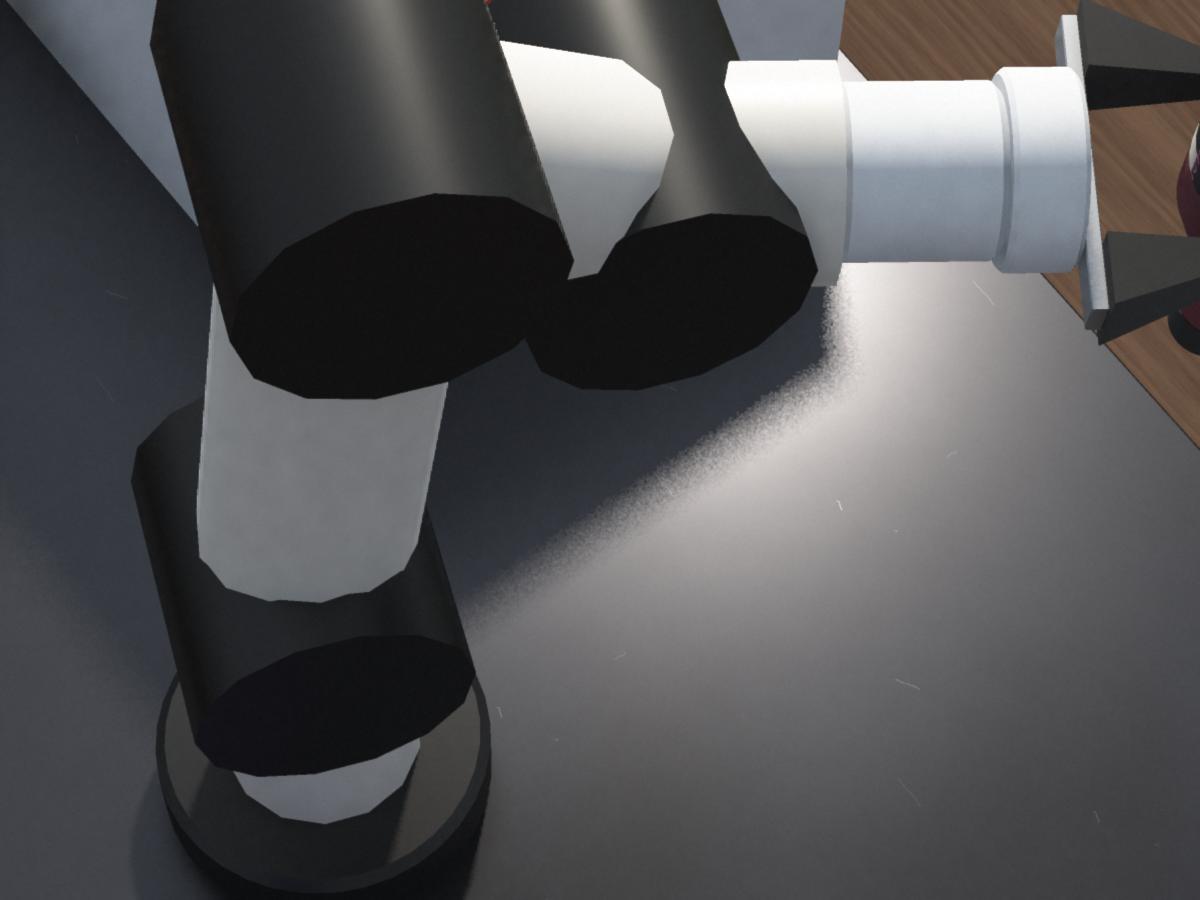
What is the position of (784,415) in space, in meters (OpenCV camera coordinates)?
(0.079, -0.015, 1.368)

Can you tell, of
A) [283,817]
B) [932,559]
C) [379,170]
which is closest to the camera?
[379,170]

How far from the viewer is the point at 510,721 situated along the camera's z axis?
4.242ft

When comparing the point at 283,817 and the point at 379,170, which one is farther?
the point at 283,817

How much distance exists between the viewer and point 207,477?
1054 millimetres

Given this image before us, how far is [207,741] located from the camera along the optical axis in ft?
3.626

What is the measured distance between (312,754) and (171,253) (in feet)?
1.124

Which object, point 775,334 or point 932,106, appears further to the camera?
point 775,334

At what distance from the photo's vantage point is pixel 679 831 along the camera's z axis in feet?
4.165

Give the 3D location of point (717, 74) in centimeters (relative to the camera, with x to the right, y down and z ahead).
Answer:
(3.9, -12.4, 105.1)

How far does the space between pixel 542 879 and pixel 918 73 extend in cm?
127.3

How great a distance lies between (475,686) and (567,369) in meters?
0.233

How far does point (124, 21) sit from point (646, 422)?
0.910ft

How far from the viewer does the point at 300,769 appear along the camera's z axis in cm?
114.5

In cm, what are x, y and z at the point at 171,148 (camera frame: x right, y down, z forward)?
(-18.5, -13.0, 138.0)

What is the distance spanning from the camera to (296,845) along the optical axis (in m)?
1.226

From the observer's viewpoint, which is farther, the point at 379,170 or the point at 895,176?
the point at 895,176

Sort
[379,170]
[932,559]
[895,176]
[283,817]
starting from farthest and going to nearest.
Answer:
[932,559], [283,817], [895,176], [379,170]

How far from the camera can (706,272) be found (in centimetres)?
104.0

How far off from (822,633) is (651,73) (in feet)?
1.145

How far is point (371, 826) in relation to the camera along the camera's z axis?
1.231m

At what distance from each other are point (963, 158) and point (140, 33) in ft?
1.377

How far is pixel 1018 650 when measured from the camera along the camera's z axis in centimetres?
131.3
